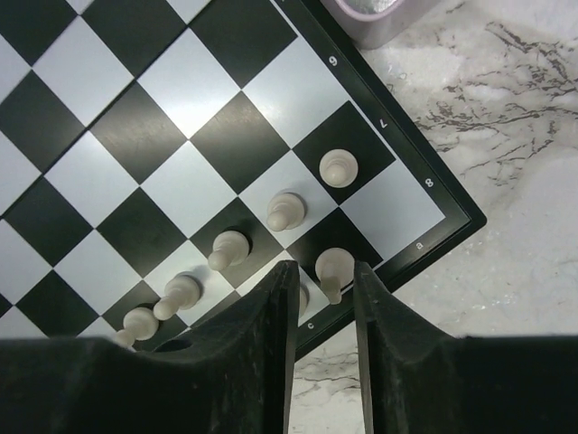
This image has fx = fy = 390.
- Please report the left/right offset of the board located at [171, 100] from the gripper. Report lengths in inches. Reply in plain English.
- 2.6 in to the left to line up with the board located at [171, 100].
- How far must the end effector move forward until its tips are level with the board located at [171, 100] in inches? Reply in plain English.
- Estimated 2.4 in.
